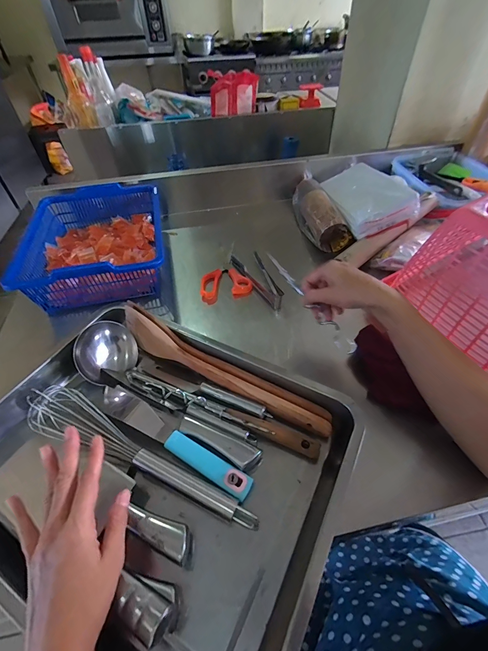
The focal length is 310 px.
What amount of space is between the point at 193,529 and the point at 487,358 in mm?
439

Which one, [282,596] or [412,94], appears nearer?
[282,596]

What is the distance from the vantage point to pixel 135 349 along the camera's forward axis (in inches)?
19.45

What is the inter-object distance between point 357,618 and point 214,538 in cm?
22.7

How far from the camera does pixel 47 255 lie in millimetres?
643

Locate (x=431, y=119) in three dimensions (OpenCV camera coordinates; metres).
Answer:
(0.562, -0.616, 0.920)

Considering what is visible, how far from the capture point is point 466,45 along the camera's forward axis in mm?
742

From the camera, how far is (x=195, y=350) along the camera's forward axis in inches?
18.38

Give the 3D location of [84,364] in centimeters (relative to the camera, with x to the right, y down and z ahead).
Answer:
(-22.9, 5.6, 44.3)

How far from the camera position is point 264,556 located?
13.04 inches

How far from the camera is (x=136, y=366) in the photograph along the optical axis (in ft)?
1.627

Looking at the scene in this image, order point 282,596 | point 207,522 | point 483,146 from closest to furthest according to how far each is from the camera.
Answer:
point 282,596
point 207,522
point 483,146

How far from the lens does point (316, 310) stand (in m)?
0.457

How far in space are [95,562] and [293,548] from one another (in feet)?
0.644

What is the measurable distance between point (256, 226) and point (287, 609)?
2.480 feet

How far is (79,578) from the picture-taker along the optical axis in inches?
9.78

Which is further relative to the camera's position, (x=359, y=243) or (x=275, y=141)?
(x=275, y=141)

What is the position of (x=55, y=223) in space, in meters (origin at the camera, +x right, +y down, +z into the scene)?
(-0.453, -0.245, 0.739)

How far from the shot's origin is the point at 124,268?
1.732 ft

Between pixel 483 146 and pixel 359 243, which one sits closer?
pixel 359 243

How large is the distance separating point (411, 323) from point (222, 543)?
0.336m

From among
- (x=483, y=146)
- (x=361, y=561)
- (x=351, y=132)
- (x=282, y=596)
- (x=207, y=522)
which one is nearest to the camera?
(x=282, y=596)

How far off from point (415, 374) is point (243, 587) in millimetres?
312
